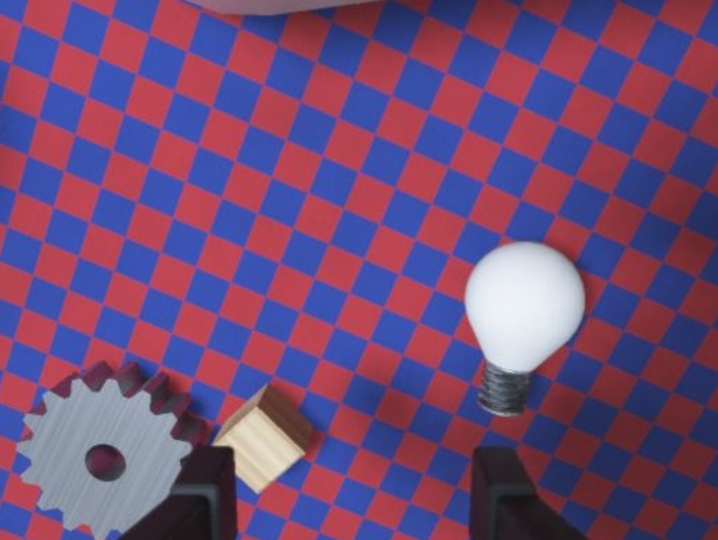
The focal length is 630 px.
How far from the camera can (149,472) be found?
19.1 centimetres

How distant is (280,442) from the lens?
182mm

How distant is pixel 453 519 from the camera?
0.207 meters

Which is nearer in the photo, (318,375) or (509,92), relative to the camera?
(509,92)

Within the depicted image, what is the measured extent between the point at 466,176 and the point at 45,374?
0.147 m

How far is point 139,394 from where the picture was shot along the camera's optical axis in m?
0.186

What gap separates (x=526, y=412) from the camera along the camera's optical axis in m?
0.198

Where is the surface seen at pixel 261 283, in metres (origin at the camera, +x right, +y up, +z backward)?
(-0.030, -0.004, -0.193)

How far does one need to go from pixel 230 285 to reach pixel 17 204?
69mm

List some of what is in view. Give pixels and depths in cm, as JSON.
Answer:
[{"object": "gear", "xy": [100, 469], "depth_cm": 19.6}, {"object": "cube", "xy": [265, 437], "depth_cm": 18.2}, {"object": "bulb", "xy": [520, 317], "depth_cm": 15.9}]

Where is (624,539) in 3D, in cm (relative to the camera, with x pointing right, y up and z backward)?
(8.8, -8.9, -20.5)

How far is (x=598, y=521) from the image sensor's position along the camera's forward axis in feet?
0.670

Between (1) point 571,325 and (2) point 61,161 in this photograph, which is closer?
(1) point 571,325

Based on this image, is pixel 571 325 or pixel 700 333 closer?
pixel 571 325

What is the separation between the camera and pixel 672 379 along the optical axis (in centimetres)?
19.3

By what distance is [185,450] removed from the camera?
0.189m

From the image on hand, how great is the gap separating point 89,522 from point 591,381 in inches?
6.41

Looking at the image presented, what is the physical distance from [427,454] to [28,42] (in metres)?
0.171
